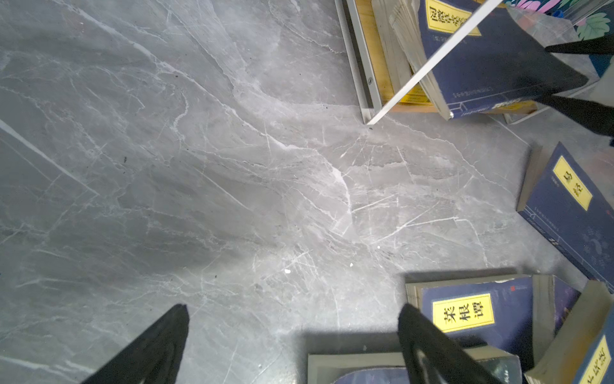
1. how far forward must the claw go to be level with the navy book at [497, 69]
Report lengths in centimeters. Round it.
20 centimeters
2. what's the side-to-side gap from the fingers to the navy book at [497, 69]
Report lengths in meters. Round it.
right by 0.23 meters
